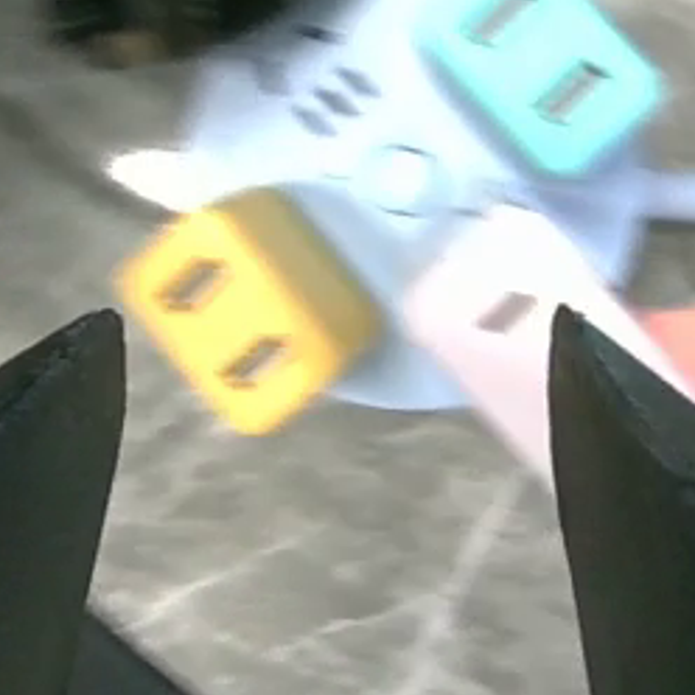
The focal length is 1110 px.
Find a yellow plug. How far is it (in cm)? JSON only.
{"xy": [239, 290], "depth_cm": 19.8}
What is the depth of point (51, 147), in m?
0.281
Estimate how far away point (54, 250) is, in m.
0.282
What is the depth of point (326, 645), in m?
0.277
